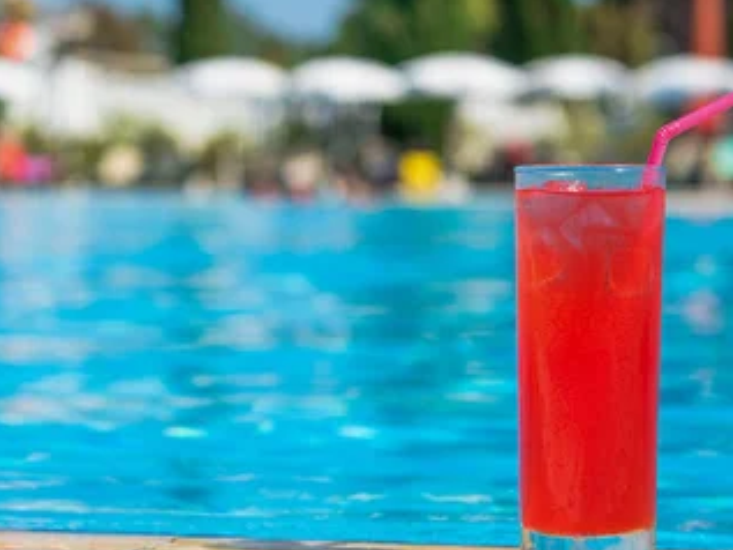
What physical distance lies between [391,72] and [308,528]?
27.4 metres

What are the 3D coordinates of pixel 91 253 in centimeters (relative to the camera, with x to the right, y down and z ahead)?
(-224, -18, 1677)

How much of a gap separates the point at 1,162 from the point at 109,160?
1.85 m

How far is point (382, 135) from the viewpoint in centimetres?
3350

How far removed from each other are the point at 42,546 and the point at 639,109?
31985 mm

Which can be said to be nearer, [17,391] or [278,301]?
[17,391]

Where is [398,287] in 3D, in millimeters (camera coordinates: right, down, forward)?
(199, 78, 12787)

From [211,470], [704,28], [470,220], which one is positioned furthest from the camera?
[704,28]

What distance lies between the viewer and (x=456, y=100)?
3309 cm

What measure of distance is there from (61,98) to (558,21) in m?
9.77

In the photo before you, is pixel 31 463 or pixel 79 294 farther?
pixel 79 294

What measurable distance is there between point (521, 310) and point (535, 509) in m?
0.31

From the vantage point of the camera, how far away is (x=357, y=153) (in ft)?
105

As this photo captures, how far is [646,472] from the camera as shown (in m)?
3.19

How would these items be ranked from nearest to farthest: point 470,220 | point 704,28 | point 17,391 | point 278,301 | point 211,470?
point 211,470
point 17,391
point 278,301
point 470,220
point 704,28

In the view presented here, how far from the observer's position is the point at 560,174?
10.6 ft

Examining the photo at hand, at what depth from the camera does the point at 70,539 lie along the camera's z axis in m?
3.47

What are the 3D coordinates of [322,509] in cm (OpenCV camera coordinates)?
(-10, 55, 487)

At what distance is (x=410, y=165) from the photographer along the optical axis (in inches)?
1115

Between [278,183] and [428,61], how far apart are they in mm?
3955

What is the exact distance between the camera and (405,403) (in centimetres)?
714

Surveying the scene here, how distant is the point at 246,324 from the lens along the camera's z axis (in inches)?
405

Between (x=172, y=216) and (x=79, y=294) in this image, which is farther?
(x=172, y=216)
